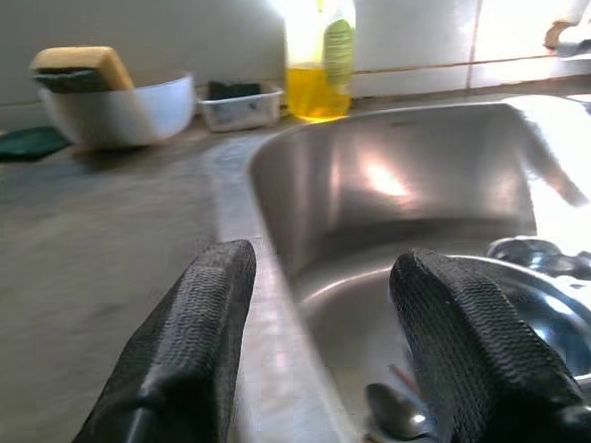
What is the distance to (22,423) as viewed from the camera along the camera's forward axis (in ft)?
0.417

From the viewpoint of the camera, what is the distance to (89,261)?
0.695 feet

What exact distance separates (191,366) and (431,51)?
21.43 inches

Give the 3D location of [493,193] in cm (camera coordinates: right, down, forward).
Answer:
(25.3, -3.5, 52.0)

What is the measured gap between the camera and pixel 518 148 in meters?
0.493

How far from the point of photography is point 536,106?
18.80 inches

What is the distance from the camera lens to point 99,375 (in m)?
0.143

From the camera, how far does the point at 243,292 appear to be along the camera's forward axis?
86 mm

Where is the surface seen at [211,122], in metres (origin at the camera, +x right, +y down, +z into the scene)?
(-0.084, -0.099, 0.408)

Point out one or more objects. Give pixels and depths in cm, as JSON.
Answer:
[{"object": "spoon", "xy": [399, 408], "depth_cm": 34.1}]

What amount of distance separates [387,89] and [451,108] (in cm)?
8.3

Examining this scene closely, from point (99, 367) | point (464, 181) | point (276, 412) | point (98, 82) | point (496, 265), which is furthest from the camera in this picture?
point (464, 181)

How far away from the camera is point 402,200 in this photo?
50.0 cm

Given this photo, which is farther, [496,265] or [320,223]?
[320,223]

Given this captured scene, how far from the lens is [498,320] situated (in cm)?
6.5

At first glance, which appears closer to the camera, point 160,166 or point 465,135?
point 160,166

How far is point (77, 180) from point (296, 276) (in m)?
0.214

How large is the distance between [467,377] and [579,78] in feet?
2.159
